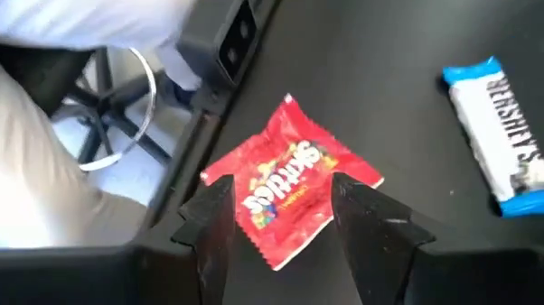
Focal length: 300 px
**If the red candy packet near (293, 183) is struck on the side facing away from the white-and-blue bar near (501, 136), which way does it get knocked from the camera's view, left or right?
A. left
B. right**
B. right

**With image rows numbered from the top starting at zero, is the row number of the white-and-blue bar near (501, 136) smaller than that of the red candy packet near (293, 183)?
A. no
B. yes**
B. yes

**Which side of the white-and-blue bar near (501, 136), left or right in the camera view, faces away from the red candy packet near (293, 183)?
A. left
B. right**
B. right

